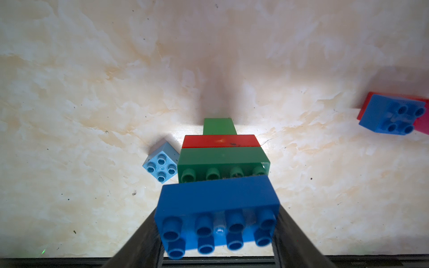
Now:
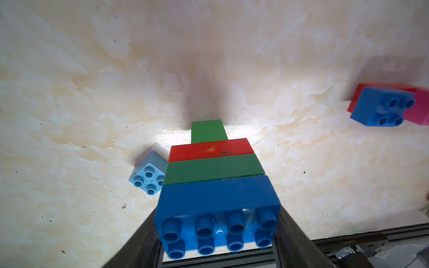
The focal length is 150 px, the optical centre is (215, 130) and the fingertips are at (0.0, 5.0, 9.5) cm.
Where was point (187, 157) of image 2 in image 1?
[198, 145]
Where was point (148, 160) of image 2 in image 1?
[161, 149]
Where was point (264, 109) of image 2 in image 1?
[273, 110]
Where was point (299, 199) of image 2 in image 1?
[305, 207]
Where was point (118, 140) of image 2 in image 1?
[136, 128]
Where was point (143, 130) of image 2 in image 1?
[159, 121]
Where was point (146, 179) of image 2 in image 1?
[158, 166]
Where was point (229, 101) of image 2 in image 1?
[240, 100]
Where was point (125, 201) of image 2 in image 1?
[136, 189]
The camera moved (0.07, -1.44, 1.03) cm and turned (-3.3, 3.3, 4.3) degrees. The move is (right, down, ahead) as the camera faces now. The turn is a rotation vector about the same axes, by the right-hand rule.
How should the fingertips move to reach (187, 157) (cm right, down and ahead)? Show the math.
Match in image 1: (198, 145)
Lens distortion: small
Without the rotation = (198, 145) rotated by (3.3, -3.3, -4.3) degrees = (190, 138)
Disparity in y = 138 − 157 = -19 px
Pixels from centre = 138 − 130 = 8 px
Depth = (focal length × move down − pixels from centre × move ahead) ÷ disparity = (150 × (-1.44) − 8 × 1.03) ÷ (-19) = (-216 − 8.24) ÷ (-19) = -224.24 ÷ (-19) = 11.8 cm
Right of the camera = (x − centre x) × depth ÷ focal length = (187 − 215) × 11.8 ÷ 150 = -2.2 cm
Down from the camera = (y − centre y) × depth ÷ focal length = (157 − 130) × 11.8 ÷ 150 = 2.1 cm
Offset = (right, down, depth) − fingertips = (-2.2, 2.1, 11.8) − (0.0, 5.0, 9.5) = (-2.2, -2.9, 2.3) cm
If I closed now, would that point be between the fingertips? no
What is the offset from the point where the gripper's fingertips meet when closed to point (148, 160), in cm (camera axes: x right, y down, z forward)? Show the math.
Match in image 1: (161, 149)
Lens distortion: small
Without the rotation = (161, 149) rotated by (3.3, -3.3, -4.3) degrees = (153, 145)
Disparity in y = 145 − 160 = -15 px
Pixels from centre = 145 − 130 = 15 px
Depth = (focal length × move down − pixels from centre × move ahead) ÷ disparity = (150 × (-1.44) − 15 × 1.03) ÷ (-15) = (-216 − 15.45) ÷ (-15) = -231.45 ÷ (-15) = 15.4 cm
Right of the camera = (x − centre x) × depth ÷ focal length = (148 − 215) × 15.4 ÷ 150 = -6.9 cm
Down from the camera = (y − centre y) × depth ÷ focal length = (160 − 130) × 15.4 ÷ 150 = 3.1 cm
Offset = (right, down, depth) − fingertips = (-6.9, 3.1, 15.4) − (0.0, 5.0, 9.5) = (-6.9, -1.9, 5.9) cm
If I closed now, would that point be between the fingertips? no
